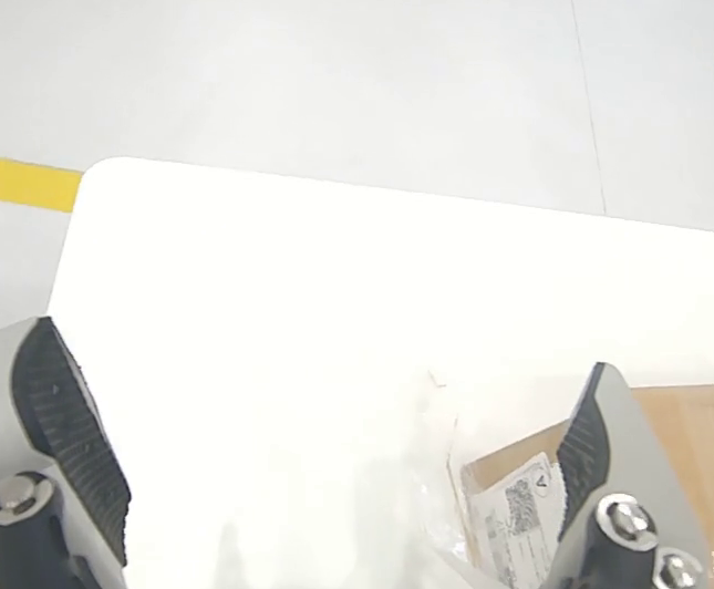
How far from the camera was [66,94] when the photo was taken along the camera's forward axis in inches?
45.32

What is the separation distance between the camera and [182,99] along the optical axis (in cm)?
124.3

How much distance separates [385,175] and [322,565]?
1064 millimetres

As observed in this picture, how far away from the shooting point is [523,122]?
4.783 feet

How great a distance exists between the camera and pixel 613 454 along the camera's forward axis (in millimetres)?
96

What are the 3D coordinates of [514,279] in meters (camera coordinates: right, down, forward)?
(0.128, -0.012, 0.439)

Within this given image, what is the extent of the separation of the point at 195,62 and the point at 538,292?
1.160 meters

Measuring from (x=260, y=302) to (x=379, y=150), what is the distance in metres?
0.994

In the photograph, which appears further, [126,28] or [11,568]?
[126,28]

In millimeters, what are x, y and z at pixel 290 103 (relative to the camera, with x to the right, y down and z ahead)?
(-162, -461, 1318)

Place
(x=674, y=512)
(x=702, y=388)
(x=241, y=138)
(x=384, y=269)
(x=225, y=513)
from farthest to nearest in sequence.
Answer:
1. (x=241, y=138)
2. (x=384, y=269)
3. (x=225, y=513)
4. (x=702, y=388)
5. (x=674, y=512)

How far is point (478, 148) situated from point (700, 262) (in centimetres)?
94.7

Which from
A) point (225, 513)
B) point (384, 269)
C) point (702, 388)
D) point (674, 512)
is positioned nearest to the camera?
point (674, 512)

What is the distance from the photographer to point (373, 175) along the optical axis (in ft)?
4.147

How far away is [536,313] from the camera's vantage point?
1.403 ft

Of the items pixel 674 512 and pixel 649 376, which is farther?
pixel 649 376

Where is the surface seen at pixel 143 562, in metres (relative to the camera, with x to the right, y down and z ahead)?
(-0.123, 0.154, 0.286)

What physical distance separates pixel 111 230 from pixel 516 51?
1515 mm

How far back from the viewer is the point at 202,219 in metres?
0.406

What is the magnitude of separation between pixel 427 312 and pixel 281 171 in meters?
0.885

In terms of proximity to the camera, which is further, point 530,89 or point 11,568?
point 530,89

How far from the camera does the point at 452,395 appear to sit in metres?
0.380

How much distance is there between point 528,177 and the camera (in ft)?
4.492
